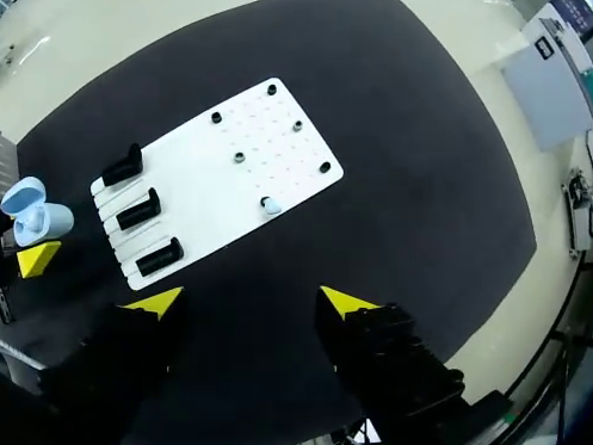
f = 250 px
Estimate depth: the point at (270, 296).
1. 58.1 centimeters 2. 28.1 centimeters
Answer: 2
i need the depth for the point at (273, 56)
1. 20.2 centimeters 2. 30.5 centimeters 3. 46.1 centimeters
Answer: 2
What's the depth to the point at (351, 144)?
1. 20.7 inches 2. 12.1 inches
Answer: 2
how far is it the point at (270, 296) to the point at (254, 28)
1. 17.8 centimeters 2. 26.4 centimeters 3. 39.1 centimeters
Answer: 3
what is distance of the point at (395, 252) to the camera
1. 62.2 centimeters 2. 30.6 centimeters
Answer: 2
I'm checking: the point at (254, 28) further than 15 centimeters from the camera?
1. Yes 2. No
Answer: 1
